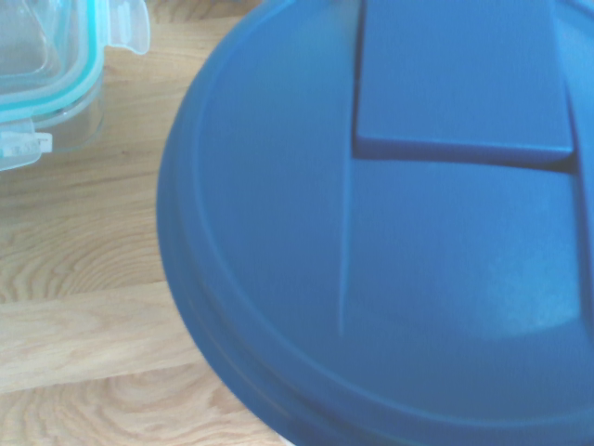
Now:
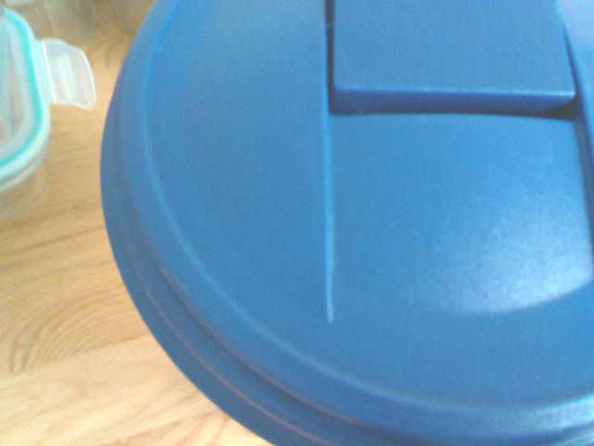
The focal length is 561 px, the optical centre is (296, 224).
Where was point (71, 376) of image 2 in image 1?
[99, 308]
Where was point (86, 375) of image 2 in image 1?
[112, 309]
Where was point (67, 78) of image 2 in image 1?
[125, 25]
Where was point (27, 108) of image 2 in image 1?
[83, 49]
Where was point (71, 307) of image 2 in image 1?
[108, 244]
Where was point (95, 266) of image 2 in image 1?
[134, 208]
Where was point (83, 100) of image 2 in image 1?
[137, 47]
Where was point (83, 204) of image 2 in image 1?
[132, 151]
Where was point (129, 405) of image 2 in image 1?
[148, 343]
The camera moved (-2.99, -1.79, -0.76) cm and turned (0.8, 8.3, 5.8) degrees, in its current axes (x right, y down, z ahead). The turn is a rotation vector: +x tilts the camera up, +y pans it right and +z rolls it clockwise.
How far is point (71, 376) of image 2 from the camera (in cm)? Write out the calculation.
Match in image 1: (99, 308)
Lens distortion: small
Without the rotation = (99, 308) rotated by (-0.8, -8.3, -5.8) degrees = (12, 347)
Shift in x = 12 - 71 = -59 px
Pixels from centre = 12 - 296 = -284 px
Depth = (focal length * move right - pixels from centre * move ahead) / shift = (561 * (-2.99) - (-284) * (-0.76)) / (-59) = (-1677.39 - 215.84) / (-59) = -1893.23 / (-59) = 32.1 cm
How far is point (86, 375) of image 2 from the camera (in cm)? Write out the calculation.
Match in image 1: (112, 309)
Lens distortion: small
Without the rotation = (112, 309) rotated by (-0.8, -8.3, -5.8) degrees = (27, 346)
Shift in x = 27 - 86 = -59 px
Pixels from centre = 27 - 296 = -269 px
Depth = (focal length * move right - pixels from centre * move ahead) / shift = (561 * (-2.99) - (-269) * (-0.76)) / (-59) = (-1677.39 - 204.44) / (-59) = -1881.83 / (-59) = 31.9 cm
